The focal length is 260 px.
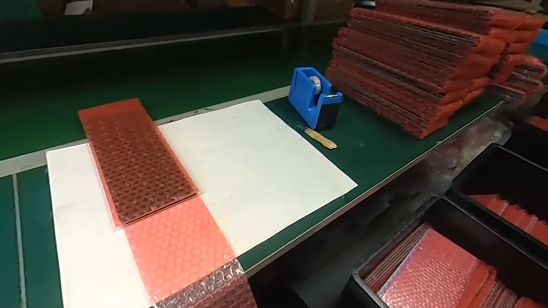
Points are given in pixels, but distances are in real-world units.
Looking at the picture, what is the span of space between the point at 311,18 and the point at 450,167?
0.974 metres

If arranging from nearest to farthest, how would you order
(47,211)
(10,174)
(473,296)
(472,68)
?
(47,211) < (10,174) < (472,68) < (473,296)

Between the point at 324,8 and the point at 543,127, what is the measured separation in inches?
49.12

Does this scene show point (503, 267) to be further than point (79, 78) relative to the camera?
No

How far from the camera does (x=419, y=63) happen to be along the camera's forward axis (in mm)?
504

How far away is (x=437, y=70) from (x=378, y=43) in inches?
5.45

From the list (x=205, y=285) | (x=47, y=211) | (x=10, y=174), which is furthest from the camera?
(x=10, y=174)

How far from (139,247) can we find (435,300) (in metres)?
0.639

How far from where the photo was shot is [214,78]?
3.806 feet

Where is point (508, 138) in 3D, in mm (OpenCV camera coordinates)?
(1201, -81, 1341)

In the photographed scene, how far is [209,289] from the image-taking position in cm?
27.8

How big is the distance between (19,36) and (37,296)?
2.617 meters

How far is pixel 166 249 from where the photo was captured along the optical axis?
1.000ft

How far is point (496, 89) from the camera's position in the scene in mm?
732

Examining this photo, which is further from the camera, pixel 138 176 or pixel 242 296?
pixel 138 176

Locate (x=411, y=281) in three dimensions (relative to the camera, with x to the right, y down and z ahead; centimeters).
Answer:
(32.8, 30.6, 62.8)

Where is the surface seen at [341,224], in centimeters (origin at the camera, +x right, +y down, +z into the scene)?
(20.9, 21.8, 80.8)

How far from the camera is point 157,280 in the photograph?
0.276m

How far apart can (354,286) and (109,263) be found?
457 mm

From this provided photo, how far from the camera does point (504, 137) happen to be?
134.5 centimetres

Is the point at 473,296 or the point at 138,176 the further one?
the point at 473,296

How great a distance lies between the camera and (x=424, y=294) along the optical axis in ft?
1.986

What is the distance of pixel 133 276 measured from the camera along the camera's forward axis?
281mm
